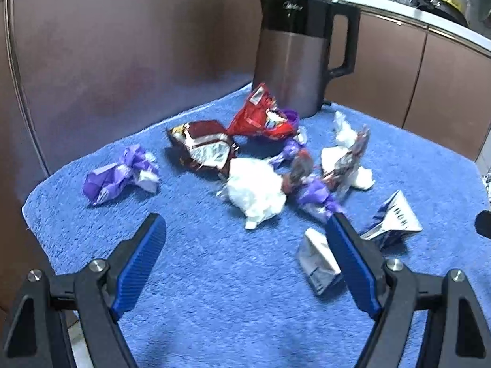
Looking at the red snack wrapper at column 204, row 144, how wide is it? (in cm) A rough figure will do.
Answer: 9 cm
Estimate the white tissue at column 253, row 187's real width, not how big it looks in the image. (in cm) A rough figure will do.
Answer: 6 cm
Could you estimate how far the blue towel is from the camera? (in cm) A rough figure will do.
Answer: 16 cm
